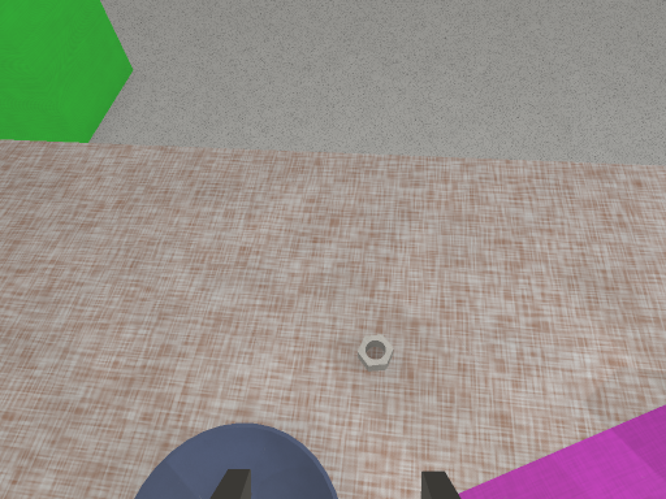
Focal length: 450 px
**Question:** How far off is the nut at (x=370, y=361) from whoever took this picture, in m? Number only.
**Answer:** 0.365

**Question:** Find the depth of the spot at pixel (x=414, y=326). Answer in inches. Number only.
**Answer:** 15.5

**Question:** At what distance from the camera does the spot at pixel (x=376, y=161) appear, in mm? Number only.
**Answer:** 512

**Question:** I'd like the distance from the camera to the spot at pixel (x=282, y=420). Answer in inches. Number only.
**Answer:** 14.1

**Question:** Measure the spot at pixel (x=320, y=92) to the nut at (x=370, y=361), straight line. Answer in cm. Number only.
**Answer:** 154.1

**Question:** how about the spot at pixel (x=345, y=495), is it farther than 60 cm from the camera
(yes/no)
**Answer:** no

